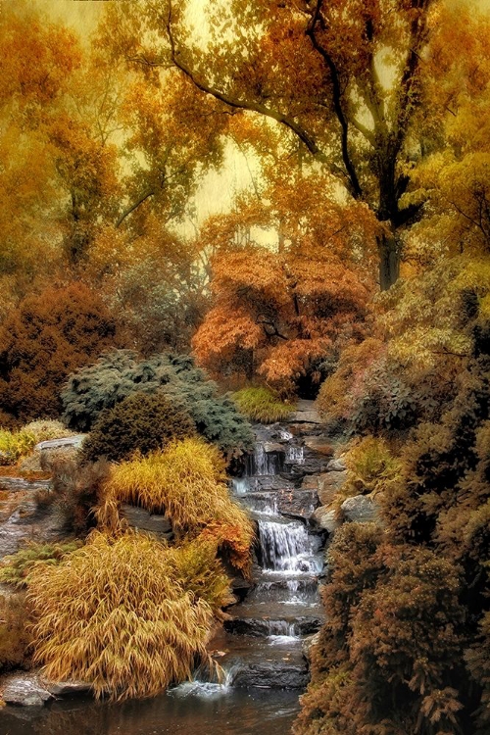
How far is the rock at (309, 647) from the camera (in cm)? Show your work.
Edges: (318, 631), (307, 661)
Actual size ≈ 28.3 cm
Size in the image = √((318 - 307)² + (661 - 631)²) = 32 px
Focal length ≈ 740 px
Distance from the camera = focal length · actual size / size in the image = 740 · 28.3 / 32 = 654.4 cm
